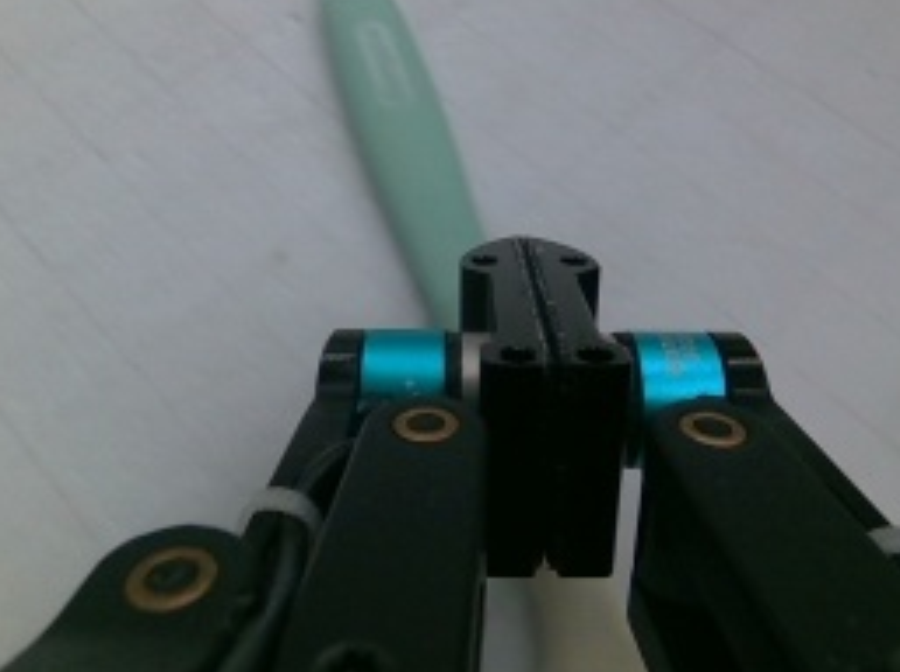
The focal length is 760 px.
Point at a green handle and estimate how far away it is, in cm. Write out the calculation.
Position in the image: (393, 110)
Endpoints: (367, 159), (445, 128)
Span in pixels = √((445 - 367)² + (159 - 128)²) = 84 px
Physical span ≈ 1.7 cm
Distance = focal length × physical span / span in pixels = 760 × 1.7 / 84 = 15.4 cm
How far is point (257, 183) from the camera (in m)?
0.144
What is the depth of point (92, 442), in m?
0.117
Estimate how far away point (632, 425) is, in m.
0.077
